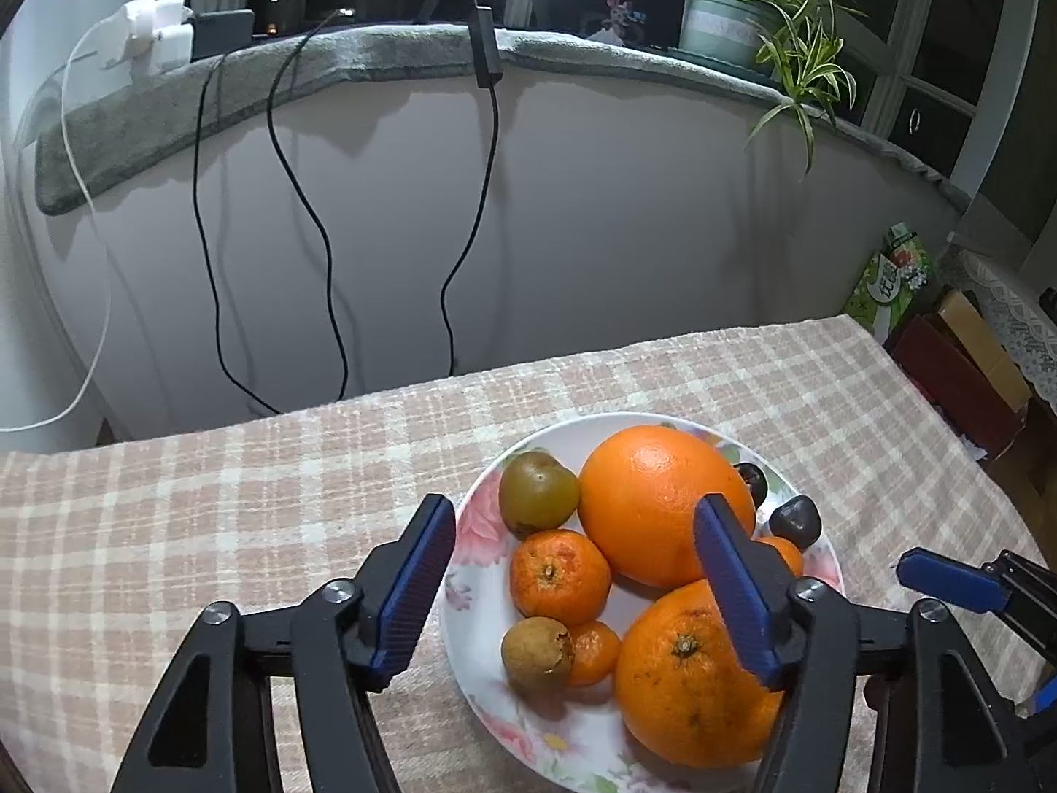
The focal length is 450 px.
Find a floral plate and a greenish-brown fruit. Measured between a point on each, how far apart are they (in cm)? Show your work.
Floral plate: at (475, 637), depth ≈ 14.0 cm
Greenish-brown fruit: at (537, 492), depth ≈ 16.5 cm
Difference across the image ≈ 5.5 cm
Depth difference = 16.5 − 14.0 = 2.5 cm
Total distance = √(difference across the image² + depth difference²) = √(5.5² + 2.5²) = 6.0 cm
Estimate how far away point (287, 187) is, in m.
0.284
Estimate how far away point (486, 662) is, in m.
0.135
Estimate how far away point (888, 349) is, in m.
0.714
